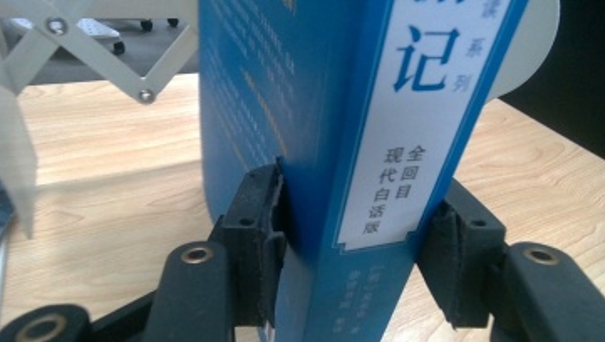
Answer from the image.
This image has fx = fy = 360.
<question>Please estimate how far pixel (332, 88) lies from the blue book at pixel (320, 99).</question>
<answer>0.5 cm</answer>
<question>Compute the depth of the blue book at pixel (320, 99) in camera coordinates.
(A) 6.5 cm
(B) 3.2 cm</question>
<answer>A</answer>
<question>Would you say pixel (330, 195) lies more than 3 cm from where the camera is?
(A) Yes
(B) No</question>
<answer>A</answer>
